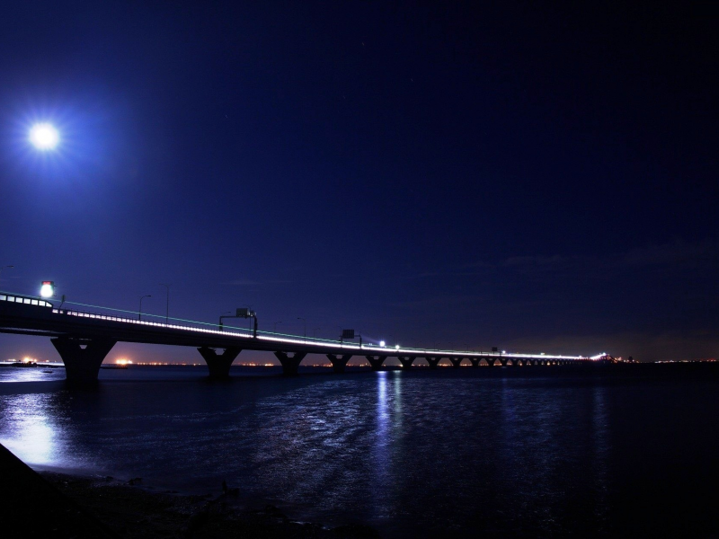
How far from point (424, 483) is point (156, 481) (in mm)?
9747

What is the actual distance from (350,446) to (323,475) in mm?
7656

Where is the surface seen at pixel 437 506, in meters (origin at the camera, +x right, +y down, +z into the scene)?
(2.44, 7.42, 15.95)

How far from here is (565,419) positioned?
41188 mm

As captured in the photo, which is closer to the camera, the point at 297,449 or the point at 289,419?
the point at 297,449

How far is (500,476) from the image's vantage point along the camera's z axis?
20438mm

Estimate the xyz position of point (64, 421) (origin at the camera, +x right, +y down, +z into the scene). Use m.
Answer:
(-21.22, 10.95, 36.59)

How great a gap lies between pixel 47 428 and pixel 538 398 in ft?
176

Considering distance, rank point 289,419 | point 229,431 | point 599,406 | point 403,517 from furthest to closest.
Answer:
point 599,406 → point 289,419 → point 229,431 → point 403,517

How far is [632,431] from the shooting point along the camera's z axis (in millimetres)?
33969

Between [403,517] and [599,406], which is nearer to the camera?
[403,517]

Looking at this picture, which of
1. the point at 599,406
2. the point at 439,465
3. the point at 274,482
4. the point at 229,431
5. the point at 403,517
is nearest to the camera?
the point at 403,517

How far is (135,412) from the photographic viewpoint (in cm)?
4472

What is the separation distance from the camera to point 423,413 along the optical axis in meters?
45.4

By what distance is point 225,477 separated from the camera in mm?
19188

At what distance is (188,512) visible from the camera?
13469mm

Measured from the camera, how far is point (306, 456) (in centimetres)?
2372

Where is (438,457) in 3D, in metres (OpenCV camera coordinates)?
(3.76, 9.01, 24.36)

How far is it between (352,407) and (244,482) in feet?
111

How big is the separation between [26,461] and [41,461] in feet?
1.92

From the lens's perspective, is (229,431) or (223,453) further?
(229,431)

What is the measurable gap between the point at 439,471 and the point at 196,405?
37.8 m

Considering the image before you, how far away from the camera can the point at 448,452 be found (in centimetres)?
2588
